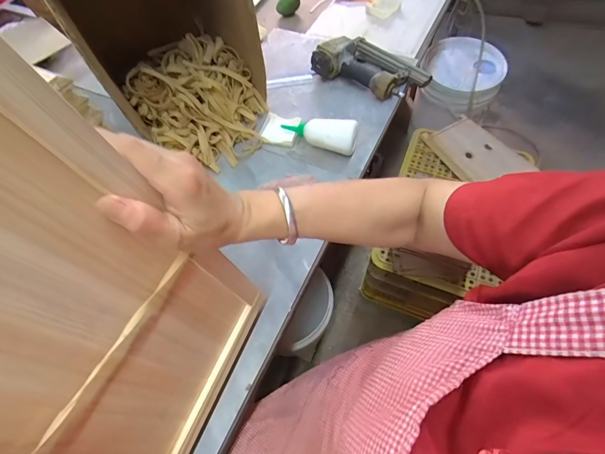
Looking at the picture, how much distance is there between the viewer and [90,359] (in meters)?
0.257

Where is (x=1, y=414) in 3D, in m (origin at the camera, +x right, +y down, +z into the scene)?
(-0.189, 0.118, 0.205)

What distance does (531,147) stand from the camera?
1.610 metres

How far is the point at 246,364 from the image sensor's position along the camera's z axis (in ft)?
1.530

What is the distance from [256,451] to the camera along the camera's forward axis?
498mm

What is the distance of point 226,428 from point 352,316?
2.536 ft

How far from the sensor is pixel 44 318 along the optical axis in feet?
0.714

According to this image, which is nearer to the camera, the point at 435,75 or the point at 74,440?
the point at 74,440

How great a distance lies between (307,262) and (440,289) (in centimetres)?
54.7

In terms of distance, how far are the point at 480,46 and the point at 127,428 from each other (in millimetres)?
1484

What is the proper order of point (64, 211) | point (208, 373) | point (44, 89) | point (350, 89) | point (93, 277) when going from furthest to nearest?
point (350, 89), point (208, 373), point (93, 277), point (64, 211), point (44, 89)

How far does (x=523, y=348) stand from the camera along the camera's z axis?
19.3 centimetres

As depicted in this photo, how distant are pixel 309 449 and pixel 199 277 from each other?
33.6cm

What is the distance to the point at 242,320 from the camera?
45.6 centimetres

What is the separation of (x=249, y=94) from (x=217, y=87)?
6.9cm

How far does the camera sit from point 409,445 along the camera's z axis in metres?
0.192

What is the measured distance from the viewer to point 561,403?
0.537 feet

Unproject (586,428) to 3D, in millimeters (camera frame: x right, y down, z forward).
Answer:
(131, 93, 151)

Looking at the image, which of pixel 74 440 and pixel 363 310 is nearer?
pixel 74 440

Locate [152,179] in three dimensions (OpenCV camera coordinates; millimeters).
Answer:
(-111, -35, 243)

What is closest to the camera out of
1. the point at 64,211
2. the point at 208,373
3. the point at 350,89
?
the point at 64,211

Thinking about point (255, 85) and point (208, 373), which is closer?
point (208, 373)

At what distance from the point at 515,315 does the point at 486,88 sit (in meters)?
1.134
